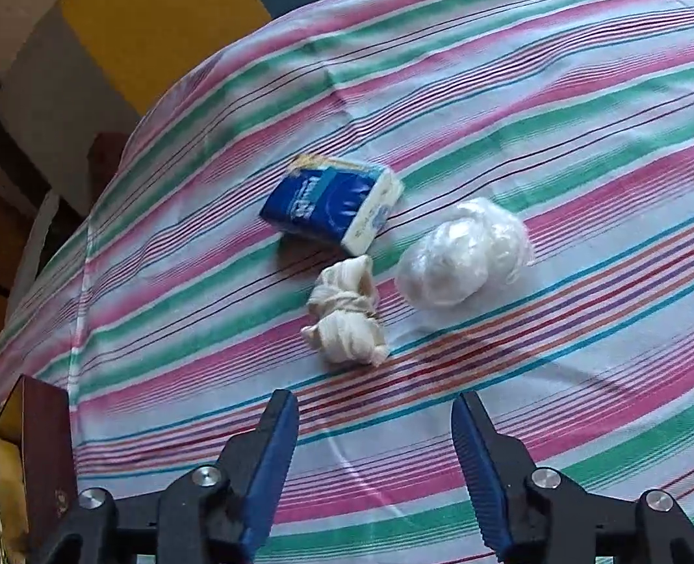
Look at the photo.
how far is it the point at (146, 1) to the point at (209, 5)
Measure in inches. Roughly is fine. Approximately 6 in.
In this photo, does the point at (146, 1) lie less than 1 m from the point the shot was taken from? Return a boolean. true
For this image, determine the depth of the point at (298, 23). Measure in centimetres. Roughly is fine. About 32 cm from the camera.
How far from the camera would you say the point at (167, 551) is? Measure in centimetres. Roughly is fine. Somewhere near 5 cm.
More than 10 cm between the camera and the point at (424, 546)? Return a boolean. true
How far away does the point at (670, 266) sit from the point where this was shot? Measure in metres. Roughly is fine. I'd estimate 0.14 m.
